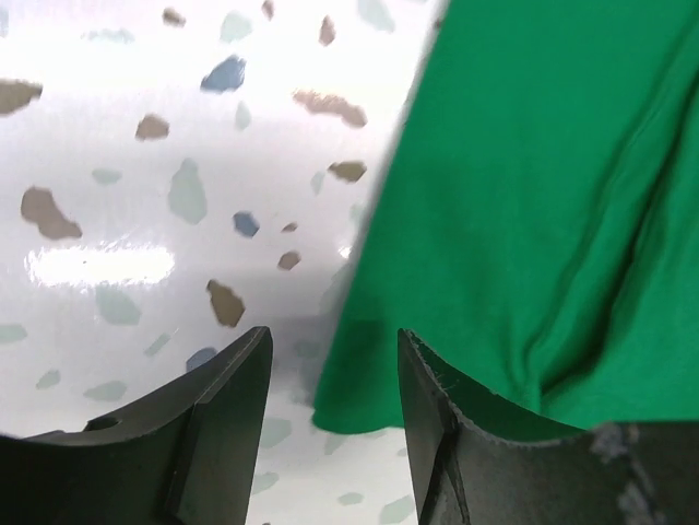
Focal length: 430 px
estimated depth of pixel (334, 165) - 16 cm.
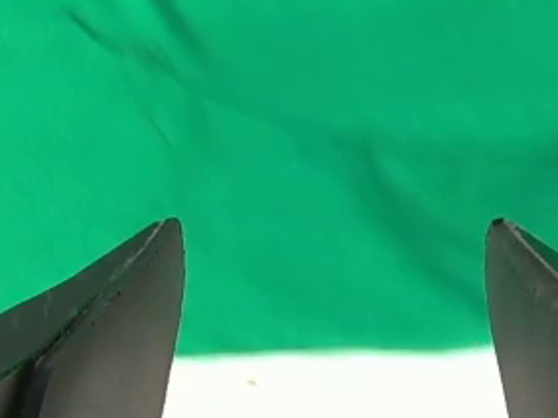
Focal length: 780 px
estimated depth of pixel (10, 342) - 9 cm.
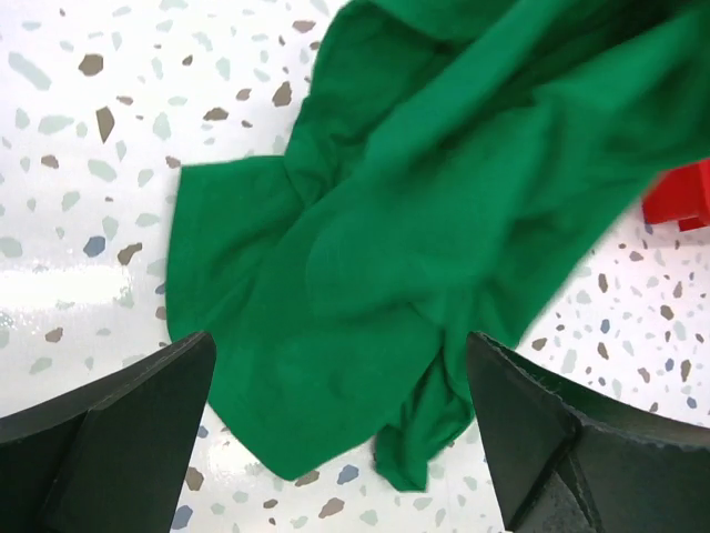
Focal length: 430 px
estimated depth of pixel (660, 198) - 46 cm.
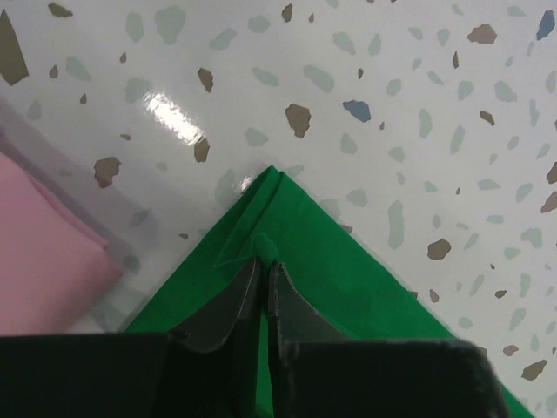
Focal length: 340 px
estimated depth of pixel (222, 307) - 9 cm.
